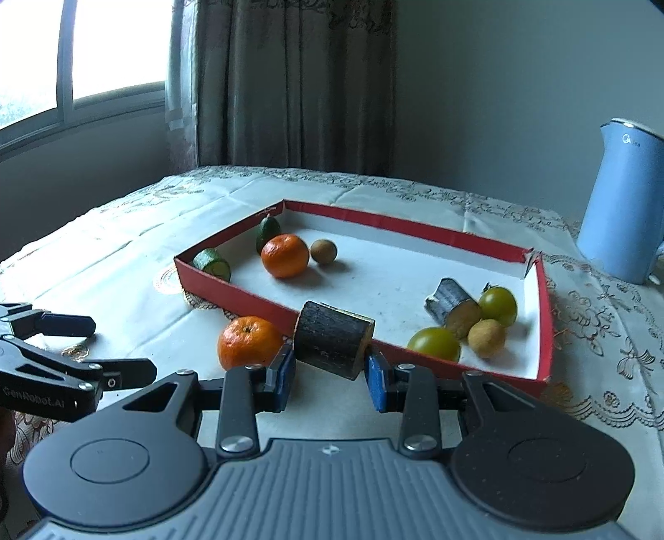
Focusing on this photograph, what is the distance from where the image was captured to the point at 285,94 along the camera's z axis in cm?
89.6

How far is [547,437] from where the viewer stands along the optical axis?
0.160 ft

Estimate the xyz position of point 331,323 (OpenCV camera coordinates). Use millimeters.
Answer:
(0, 23, 135)

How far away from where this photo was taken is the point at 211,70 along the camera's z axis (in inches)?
28.13

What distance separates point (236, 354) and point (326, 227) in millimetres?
241

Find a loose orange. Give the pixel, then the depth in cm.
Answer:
(249,342), 18.3 cm

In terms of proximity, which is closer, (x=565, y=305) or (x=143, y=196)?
(x=565, y=305)

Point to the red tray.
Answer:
(257, 303)

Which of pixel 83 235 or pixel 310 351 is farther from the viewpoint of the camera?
pixel 83 235

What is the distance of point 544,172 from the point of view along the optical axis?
2.980ft

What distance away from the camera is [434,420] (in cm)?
6.3

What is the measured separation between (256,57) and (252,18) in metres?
0.140

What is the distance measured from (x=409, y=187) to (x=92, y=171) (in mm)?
915

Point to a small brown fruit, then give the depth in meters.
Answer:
(323, 252), 0.311 meters

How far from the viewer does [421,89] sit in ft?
3.631

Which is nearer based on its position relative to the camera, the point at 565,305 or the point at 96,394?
the point at 96,394

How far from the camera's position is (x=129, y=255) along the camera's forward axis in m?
0.345

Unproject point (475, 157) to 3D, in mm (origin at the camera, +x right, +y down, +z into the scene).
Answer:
(556, -440, 1070)

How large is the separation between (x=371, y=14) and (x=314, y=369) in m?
1.405

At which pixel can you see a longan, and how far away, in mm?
(486, 338), 197 mm

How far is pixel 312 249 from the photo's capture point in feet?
1.028
